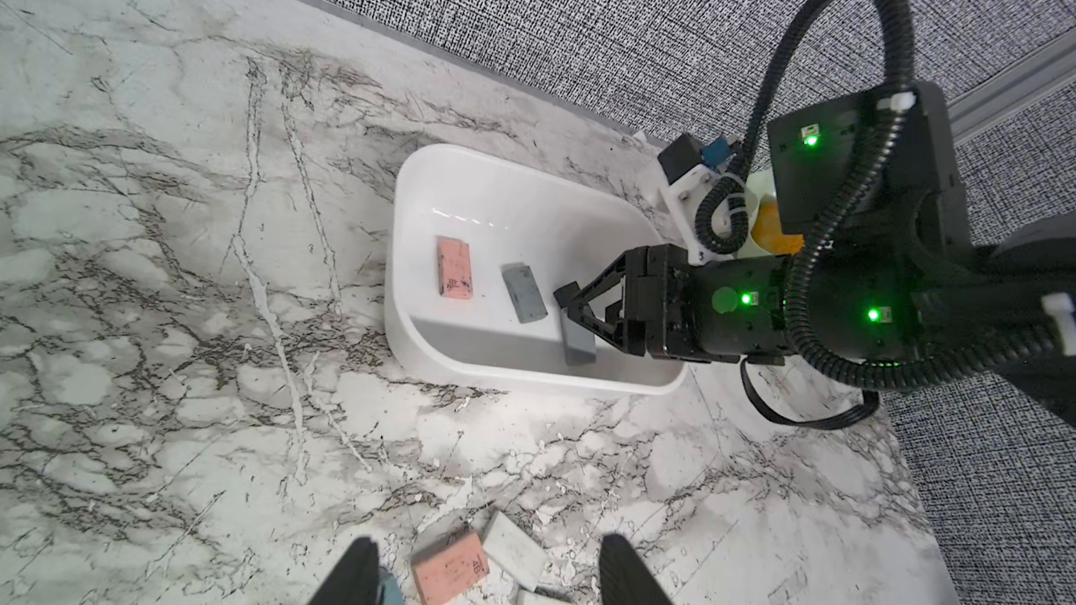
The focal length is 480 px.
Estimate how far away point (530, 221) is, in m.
0.411
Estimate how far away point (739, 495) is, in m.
0.420
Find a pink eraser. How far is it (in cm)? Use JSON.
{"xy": [445, 573], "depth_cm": 27.9}
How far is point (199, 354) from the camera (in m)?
0.274
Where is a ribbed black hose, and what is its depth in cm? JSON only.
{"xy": [889, 378], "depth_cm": 18.8}
